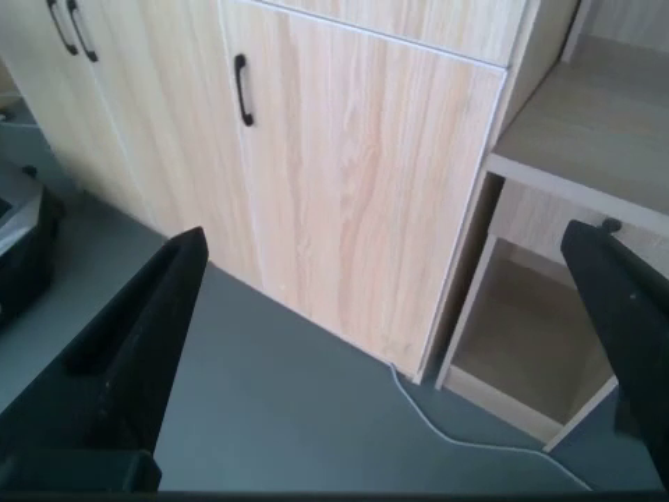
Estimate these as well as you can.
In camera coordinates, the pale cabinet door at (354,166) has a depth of 725 millimeters.
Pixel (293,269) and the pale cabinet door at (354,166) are 365 millimeters apart.
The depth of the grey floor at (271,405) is 1046 millimeters.
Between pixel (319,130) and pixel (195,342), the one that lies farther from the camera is pixel (195,342).
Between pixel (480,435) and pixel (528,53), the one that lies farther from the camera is pixel (480,435).
